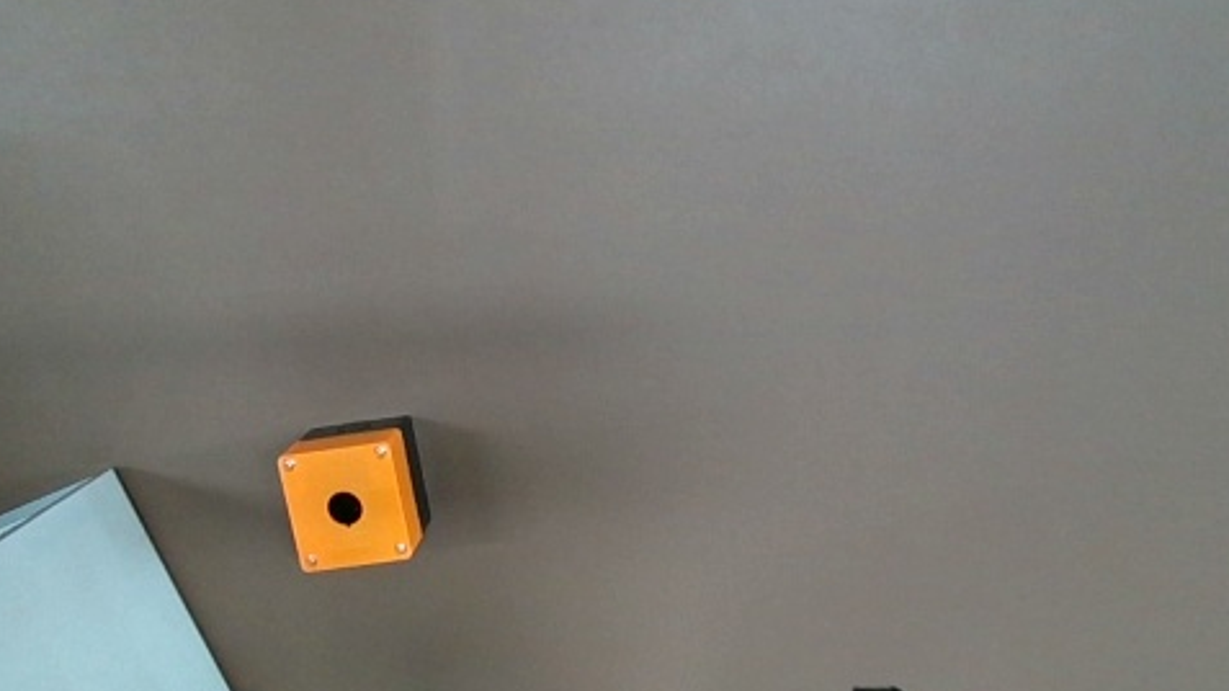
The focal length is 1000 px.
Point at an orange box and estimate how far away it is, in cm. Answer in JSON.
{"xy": [351, 480], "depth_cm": 61.4}
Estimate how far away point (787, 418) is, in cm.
66.3
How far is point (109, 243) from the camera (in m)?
0.650
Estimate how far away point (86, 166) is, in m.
0.639
